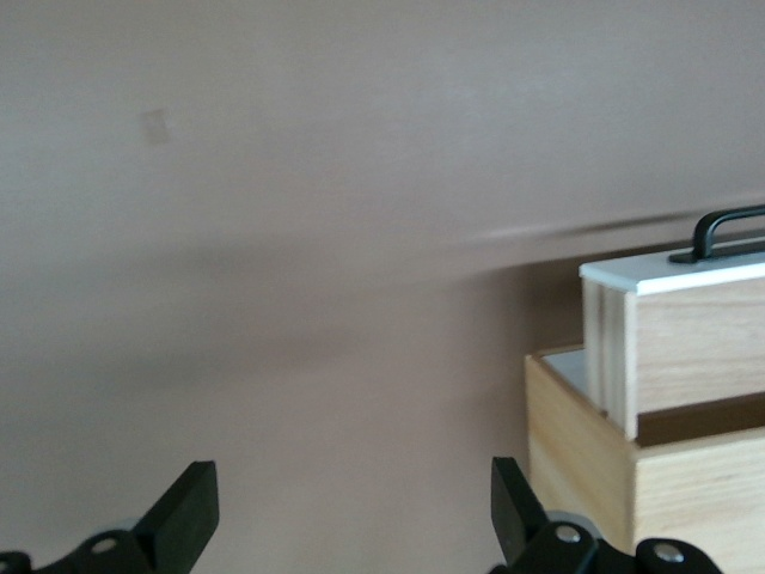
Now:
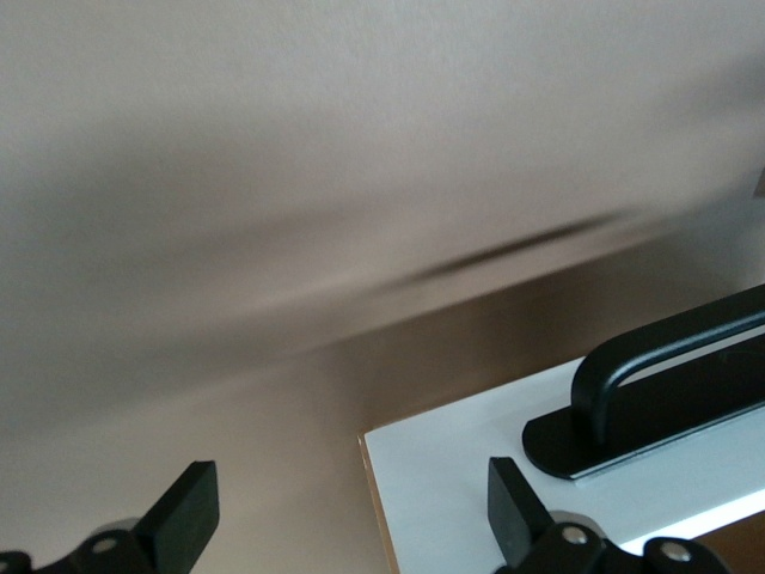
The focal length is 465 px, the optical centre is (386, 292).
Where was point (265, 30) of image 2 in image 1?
[529, 103]
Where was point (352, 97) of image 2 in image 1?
[563, 139]
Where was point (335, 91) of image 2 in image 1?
[555, 135]
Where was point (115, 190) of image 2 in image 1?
[440, 171]
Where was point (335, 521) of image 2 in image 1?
[496, 417]
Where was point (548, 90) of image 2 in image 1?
[666, 147]
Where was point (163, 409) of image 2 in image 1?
[422, 304]
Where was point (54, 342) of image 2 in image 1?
[383, 249]
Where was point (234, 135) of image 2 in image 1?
[502, 151]
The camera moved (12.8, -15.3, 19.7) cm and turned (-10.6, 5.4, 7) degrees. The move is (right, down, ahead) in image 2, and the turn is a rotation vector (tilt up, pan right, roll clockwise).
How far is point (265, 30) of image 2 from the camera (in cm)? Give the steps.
Match in image 1: (529, 103)
Lens distortion: small
Without the rotation = (529, 103) rotated by (10.6, -5.4, -7) degrees = (463, -16)
Disparity in x = 463 - 265 = 198 px
Pixels from centre = 463 - 386 = 77 px
Depth = (focal length * move right - pixels from centre * move ahead) / disparity = (465 * 12.8 - 77 * 19.7) / 198 = (5952 - 1516.9) / 198 = 4435.1 / 198 = 22.4 cm
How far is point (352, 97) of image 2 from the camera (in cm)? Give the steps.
Match in image 1: (563, 139)
Lens distortion: small
Without the rotation = (563, 139) rotated by (10.6, -5.4, -7) degrees = (501, 23)
Disparity in x = 501 - 352 = 149 px
Pixels from centre = 501 - 386 = 115 px
Depth = (focal length * move right - pixels from centre * move ahead) / disparity = (465 * 12.8 - 115 * 19.7) / 149 = (5952 - 2265.5) / 149 = 3686.5 / 149 = 24.7 cm
